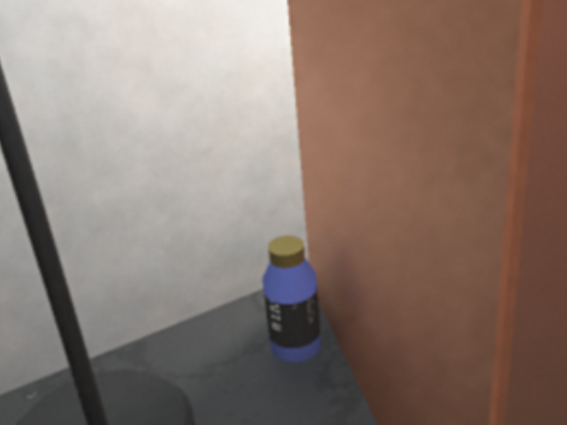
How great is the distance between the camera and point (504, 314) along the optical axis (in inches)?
12.66

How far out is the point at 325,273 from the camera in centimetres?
67.0

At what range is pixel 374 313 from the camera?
0.53 meters

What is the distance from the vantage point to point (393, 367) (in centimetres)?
50.4

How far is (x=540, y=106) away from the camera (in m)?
0.27

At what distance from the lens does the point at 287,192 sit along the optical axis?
110.5 cm

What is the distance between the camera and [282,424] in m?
0.59

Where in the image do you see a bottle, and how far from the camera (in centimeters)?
(291,301), 62.4 centimeters
